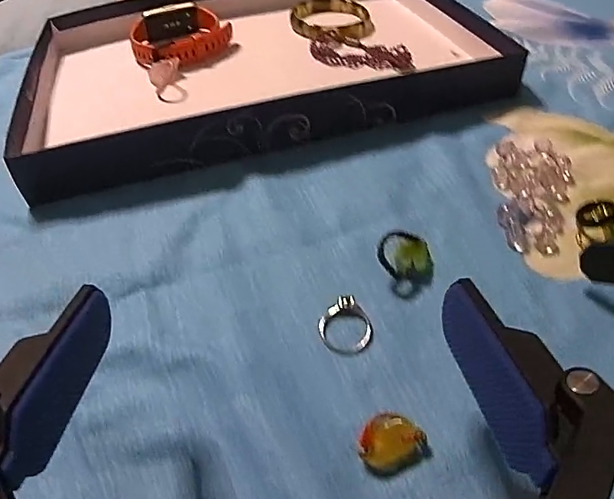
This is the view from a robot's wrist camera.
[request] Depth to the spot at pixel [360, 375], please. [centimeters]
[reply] About 16.0 centimeters from the camera.
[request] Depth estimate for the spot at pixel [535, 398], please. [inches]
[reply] Around 2.9 inches.
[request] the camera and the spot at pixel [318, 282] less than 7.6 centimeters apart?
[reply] no
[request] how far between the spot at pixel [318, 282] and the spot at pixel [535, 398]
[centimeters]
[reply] It comes to 11.8 centimeters.
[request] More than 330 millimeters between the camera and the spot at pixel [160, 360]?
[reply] no
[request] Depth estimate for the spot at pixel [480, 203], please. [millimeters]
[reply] 212 millimeters, roughly.
